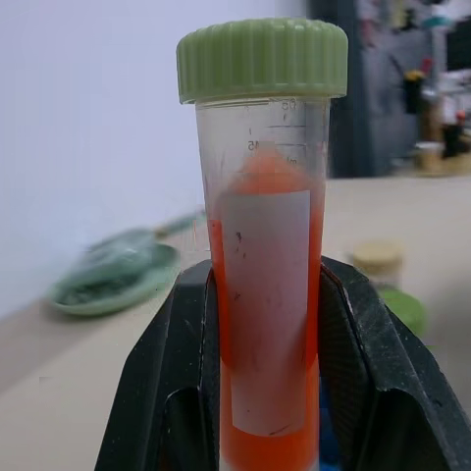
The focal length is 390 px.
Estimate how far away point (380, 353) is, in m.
0.06
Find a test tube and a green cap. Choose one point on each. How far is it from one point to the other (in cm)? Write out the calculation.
Test tube: pixel (261, 78), depth: about 6.8 cm
Green cap: pixel (272, 56), depth: about 6.7 cm
Gap in the image plane: about 0.4 cm
Depth gap = 6.8 - 6.7 = 0.1 cm
Straight-line distance = sqrt(gap in the image plane^2 + depth gap^2) = sqrt(0.4^2 + 0.1^2) = 0.4 cm
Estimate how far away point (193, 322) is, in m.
0.07
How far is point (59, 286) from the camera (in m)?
0.55
